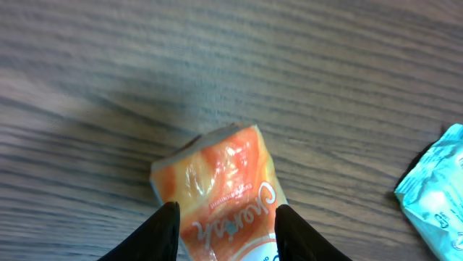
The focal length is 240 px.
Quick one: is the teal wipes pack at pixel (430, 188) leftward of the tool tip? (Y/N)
N
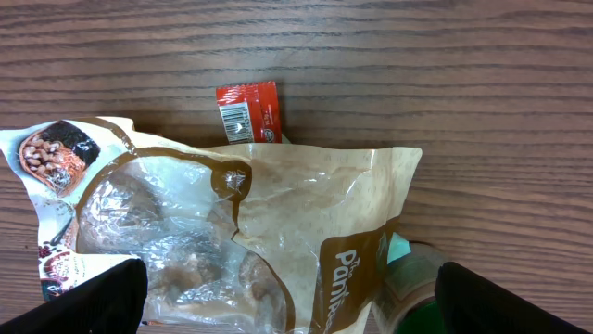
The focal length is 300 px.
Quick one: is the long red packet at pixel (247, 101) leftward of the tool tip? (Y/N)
Y
